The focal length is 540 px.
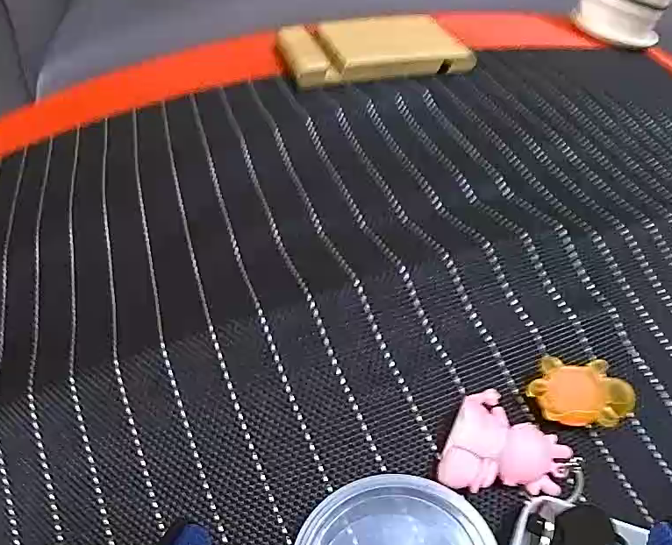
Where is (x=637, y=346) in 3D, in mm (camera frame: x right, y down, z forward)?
(130, 29, 207)

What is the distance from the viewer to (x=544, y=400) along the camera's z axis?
179 millimetres

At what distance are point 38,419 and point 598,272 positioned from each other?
251 mm

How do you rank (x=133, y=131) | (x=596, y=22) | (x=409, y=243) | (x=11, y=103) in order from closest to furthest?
(x=409, y=243) → (x=133, y=131) → (x=596, y=22) → (x=11, y=103)

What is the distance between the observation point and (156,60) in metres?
0.390

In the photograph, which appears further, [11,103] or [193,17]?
[193,17]

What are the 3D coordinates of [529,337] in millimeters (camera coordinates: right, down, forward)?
(78, 25, 208)

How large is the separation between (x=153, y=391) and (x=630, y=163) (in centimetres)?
29.8

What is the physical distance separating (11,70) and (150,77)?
0.240 m

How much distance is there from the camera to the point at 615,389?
181 millimetres

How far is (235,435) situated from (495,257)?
0.435 feet

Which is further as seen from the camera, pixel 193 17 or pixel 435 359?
pixel 193 17

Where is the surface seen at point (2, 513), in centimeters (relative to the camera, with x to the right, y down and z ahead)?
(-13.2, 8.1, 16.3)

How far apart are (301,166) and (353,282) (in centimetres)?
9.3

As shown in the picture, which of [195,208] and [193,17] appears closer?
[195,208]

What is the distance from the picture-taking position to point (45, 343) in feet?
0.694

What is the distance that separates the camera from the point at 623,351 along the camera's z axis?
0.205 metres

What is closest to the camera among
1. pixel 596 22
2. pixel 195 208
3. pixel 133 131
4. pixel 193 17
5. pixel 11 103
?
pixel 195 208

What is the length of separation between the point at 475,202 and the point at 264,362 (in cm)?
13.6

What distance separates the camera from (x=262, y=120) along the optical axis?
0.319 meters

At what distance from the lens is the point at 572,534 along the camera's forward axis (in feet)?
0.451

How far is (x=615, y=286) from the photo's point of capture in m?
0.228

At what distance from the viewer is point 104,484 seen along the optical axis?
0.171 metres
